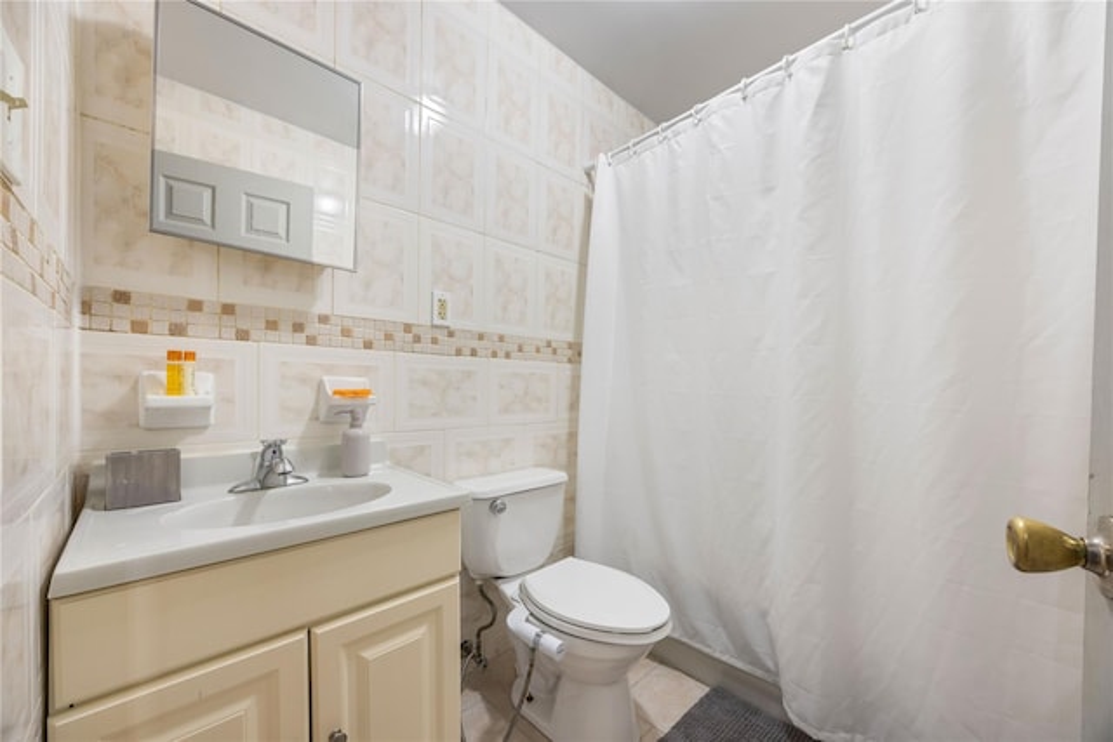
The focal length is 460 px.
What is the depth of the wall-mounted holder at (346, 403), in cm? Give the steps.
Opposite edges: (316, 399), (375, 399)
Real size ≈ 14.6 cm
Apparent size = 375 - 316 = 59 px
Depth = focal length * real size / apparent size = 460 * 14.6 / 59 = 113.8 cm
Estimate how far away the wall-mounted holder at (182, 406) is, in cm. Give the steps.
Opposite edges: (137, 400), (215, 400)
Real size ≈ 15.4 cm
Apparent size = 215 - 137 = 78 px
Depth = focal length * real size / apparent size = 460 * 15.4 / 78 = 90.8 cm
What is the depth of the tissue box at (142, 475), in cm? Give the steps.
Opposite edges: (105, 479), (181, 479)
Real size ≈ 14.1 cm
Apparent size = 181 - 105 = 76 px
Depth = focal length * real size / apparent size = 460 * 14.1 / 76 = 85.3 cm
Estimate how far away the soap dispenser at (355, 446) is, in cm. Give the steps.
Opposite edges: (355, 407), (355, 477)
Real size ≈ 17.0 cm
Apparent size = 477 - 407 = 70 px
Depth = focal length * real size / apparent size = 460 * 17.0 / 70 = 111.7 cm
